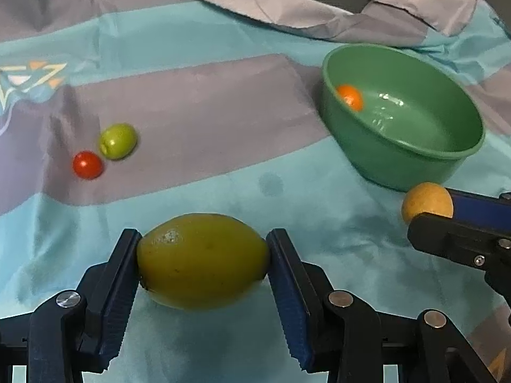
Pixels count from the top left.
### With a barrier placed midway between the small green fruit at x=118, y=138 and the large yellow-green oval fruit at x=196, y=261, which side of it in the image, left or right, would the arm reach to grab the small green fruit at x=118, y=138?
left

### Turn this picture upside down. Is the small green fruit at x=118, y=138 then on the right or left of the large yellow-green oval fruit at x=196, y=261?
right

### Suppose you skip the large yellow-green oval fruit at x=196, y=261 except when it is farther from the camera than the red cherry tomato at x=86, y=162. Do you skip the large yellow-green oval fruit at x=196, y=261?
yes

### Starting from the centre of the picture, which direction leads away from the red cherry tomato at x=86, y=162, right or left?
right

